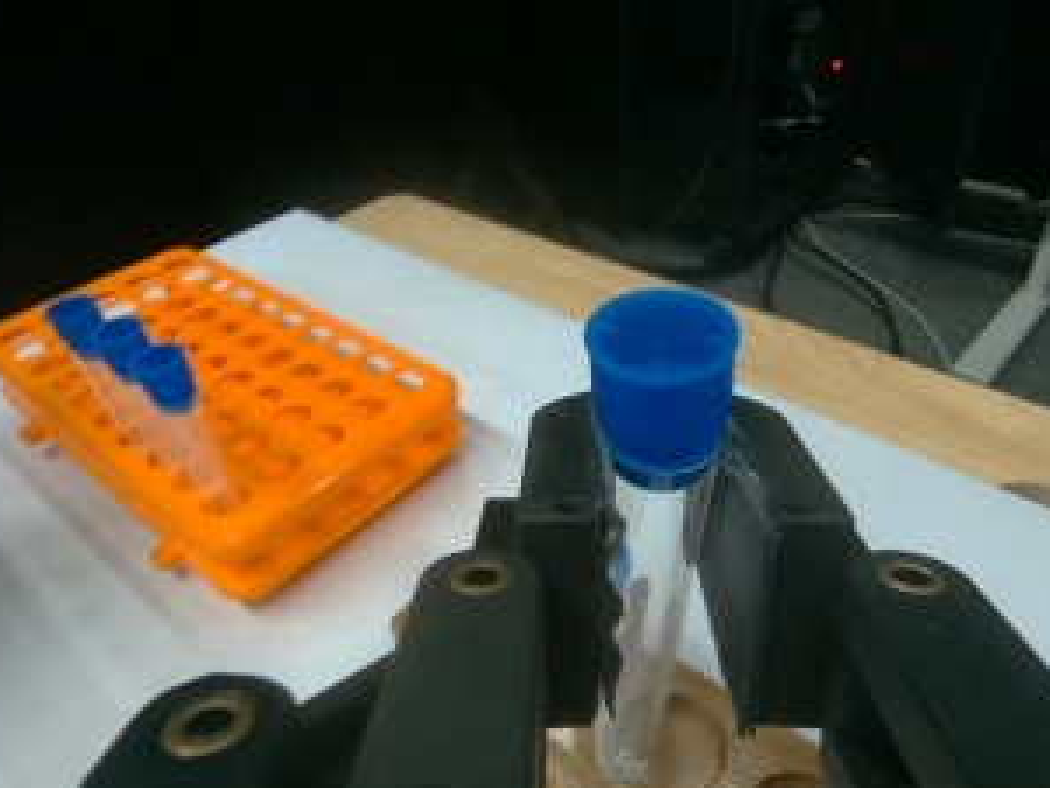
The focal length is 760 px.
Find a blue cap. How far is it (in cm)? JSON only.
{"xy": [663, 330], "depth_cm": 7.1}
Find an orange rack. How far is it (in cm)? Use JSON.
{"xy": [334, 411], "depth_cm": 32.3}
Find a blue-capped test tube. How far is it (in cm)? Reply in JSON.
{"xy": [162, 369], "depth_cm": 23.5}
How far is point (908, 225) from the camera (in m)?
1.879
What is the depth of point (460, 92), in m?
1.576
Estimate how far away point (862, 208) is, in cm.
197.5
